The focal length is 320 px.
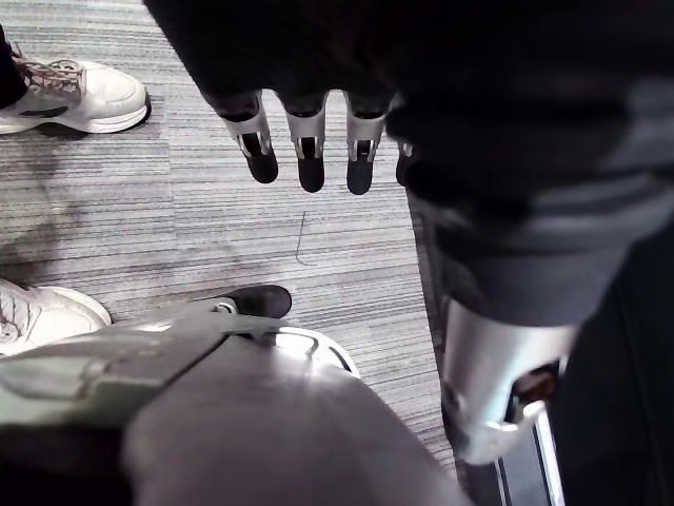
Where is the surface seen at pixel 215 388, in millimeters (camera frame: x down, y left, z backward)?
(44, 46, -112)

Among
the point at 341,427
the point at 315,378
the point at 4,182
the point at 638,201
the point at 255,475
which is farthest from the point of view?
the point at 4,182

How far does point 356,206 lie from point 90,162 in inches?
18.54

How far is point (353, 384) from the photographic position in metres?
0.130

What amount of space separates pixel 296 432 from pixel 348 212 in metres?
0.570

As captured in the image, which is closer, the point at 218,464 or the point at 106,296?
the point at 218,464

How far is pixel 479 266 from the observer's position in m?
0.067

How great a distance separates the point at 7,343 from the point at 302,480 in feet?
2.010

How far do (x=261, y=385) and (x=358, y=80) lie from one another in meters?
0.104

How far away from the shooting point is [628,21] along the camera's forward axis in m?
0.039

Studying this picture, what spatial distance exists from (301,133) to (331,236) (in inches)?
18.64

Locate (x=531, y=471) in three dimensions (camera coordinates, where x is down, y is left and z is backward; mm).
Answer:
(314, -279, -480)

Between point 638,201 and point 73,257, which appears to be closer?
point 638,201

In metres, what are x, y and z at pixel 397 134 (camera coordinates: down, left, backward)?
(-0.028, -0.011, -0.069)

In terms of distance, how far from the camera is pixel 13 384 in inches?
4.29

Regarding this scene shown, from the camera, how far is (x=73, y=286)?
0.499m

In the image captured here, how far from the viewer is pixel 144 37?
1.981ft

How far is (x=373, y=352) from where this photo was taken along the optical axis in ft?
1.961

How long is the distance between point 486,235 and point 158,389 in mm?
113

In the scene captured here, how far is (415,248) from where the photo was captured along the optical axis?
664mm

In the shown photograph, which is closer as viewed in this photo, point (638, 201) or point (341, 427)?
point (638, 201)

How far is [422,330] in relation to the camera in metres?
0.631

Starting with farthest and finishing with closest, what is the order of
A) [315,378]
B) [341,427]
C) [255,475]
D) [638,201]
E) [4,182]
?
1. [4,182]
2. [315,378]
3. [341,427]
4. [255,475]
5. [638,201]
